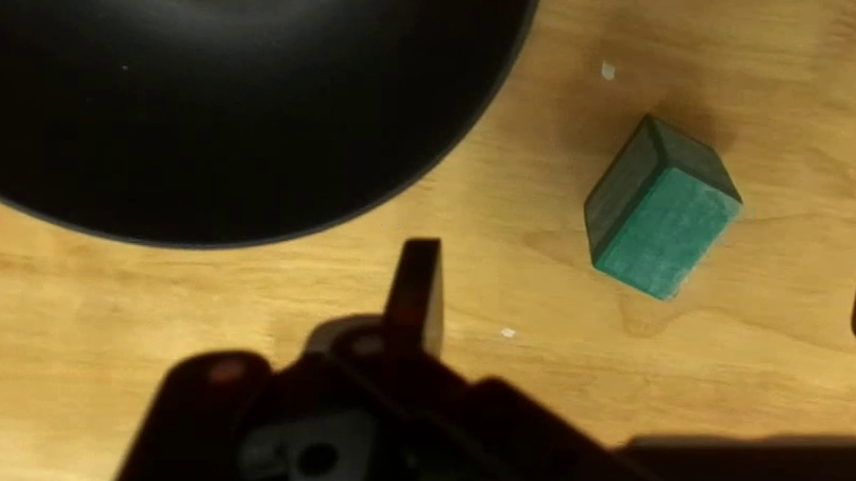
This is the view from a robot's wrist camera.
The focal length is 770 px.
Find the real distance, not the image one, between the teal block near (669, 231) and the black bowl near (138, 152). It's about 14.8 centimeters.
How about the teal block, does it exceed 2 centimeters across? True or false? True.
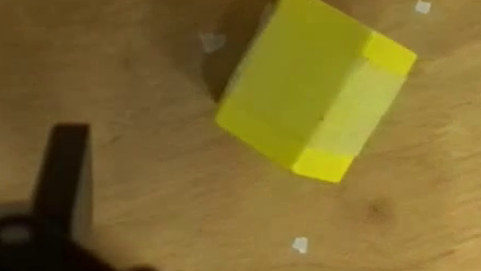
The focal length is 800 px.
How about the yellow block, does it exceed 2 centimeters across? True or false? True.
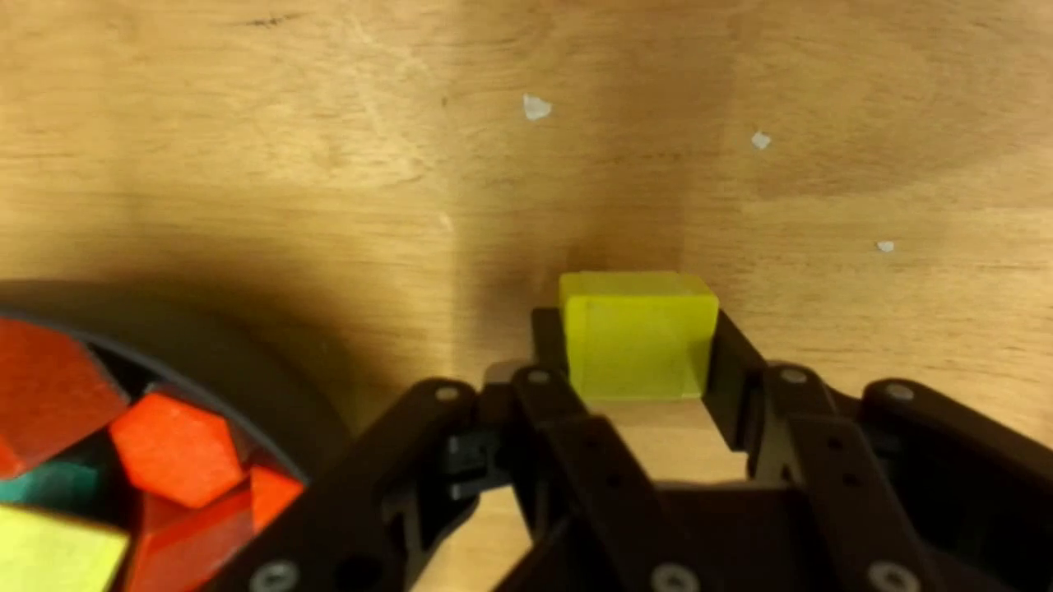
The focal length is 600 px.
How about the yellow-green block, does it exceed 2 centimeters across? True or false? True.
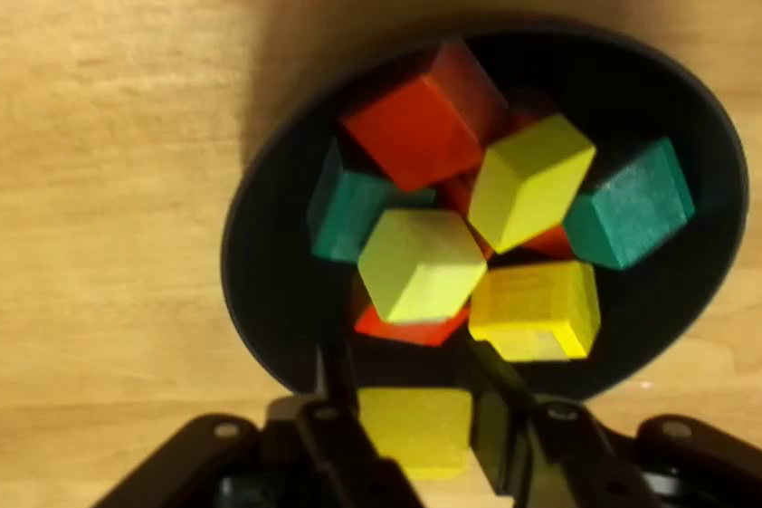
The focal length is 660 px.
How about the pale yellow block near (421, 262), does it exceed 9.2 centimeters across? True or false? False.
